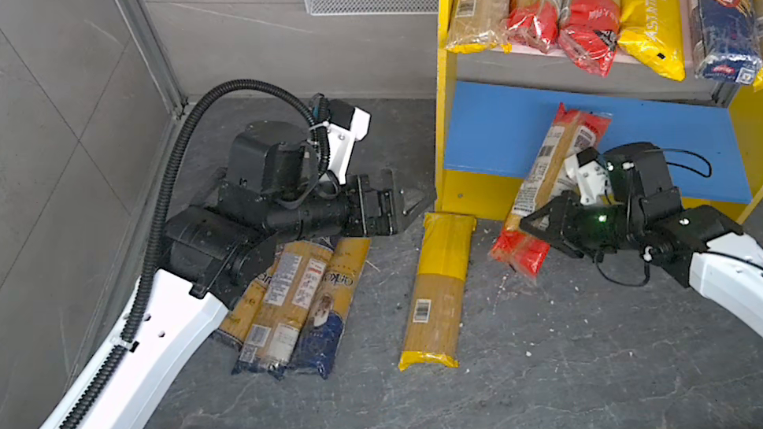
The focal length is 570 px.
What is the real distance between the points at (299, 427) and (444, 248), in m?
0.347
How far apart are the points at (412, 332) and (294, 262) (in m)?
0.224
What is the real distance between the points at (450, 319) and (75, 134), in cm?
67.0
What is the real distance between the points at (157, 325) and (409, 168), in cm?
70.7
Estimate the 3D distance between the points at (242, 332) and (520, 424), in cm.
43.4
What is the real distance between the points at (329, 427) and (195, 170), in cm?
55.7
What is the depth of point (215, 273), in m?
0.456
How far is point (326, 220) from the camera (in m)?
0.576
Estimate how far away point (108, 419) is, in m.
0.403
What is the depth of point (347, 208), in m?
0.590
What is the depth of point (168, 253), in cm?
47.2
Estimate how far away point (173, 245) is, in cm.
47.4
